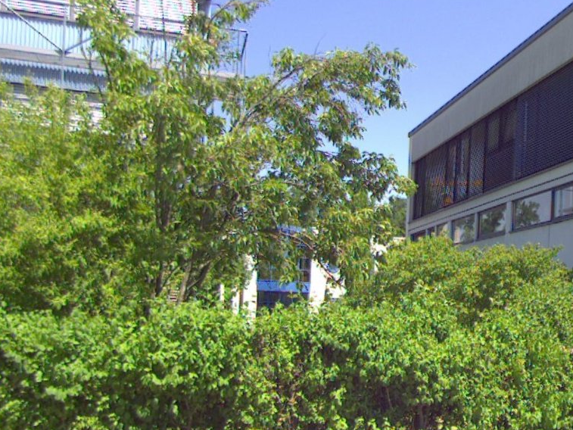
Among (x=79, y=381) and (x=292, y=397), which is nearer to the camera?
(x=79, y=381)

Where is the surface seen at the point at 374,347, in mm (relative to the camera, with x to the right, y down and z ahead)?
(976, 1399, 8164)

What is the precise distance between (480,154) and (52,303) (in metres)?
19.1

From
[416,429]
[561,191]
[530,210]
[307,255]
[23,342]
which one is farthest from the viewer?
[530,210]

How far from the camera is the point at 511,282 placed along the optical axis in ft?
50.2

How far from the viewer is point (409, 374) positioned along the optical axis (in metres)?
8.36

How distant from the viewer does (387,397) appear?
29.1 feet

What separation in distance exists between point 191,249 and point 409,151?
80.1ft

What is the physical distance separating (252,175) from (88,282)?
130 inches

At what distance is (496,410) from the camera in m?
8.92

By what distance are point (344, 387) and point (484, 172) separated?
1825 centimetres

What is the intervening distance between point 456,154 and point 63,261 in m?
21.7

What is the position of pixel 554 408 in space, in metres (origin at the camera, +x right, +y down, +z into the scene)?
(3.22, 2.22, 8.48)

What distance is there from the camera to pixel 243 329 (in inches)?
329

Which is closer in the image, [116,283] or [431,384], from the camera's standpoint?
[431,384]

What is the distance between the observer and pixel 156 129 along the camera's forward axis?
8739 mm

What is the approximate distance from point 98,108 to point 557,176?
13511mm

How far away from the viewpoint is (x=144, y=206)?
995 centimetres

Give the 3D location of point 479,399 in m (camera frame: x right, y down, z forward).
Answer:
(2.32, 2.12, 8.61)

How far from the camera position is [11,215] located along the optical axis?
8723mm

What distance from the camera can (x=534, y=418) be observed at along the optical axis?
852 centimetres

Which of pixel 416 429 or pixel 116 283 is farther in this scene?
pixel 116 283

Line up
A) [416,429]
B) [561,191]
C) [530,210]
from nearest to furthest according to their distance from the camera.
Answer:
[416,429] → [561,191] → [530,210]
